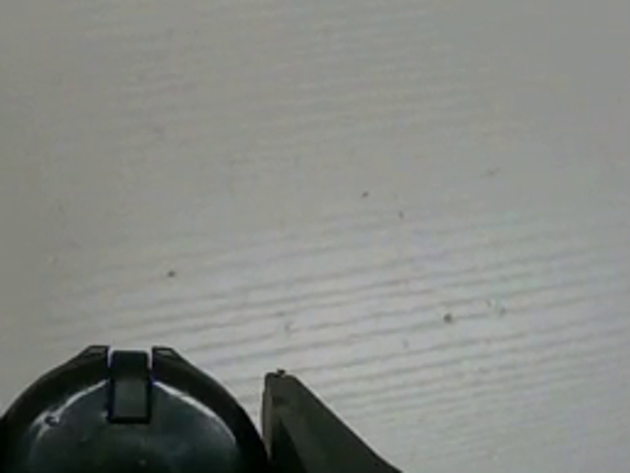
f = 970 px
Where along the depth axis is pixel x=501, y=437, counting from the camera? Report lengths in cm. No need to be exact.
24
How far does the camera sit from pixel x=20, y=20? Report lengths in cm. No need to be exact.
25
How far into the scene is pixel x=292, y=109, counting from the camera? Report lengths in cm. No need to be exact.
26
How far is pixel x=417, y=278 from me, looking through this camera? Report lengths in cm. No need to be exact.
25
